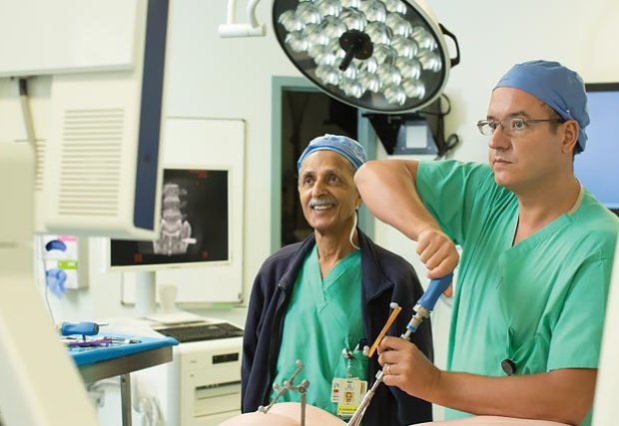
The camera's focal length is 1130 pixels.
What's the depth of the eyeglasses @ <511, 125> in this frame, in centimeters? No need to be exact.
About 212 cm.

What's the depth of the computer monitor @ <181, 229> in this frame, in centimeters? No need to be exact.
About 386 cm.

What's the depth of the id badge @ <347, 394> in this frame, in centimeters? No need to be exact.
About 248 cm.

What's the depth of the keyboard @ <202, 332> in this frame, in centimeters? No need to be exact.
About 366 cm.

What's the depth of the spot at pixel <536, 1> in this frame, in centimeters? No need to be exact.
About 379 cm.

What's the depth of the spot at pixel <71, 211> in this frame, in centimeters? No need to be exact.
About 161 cm.

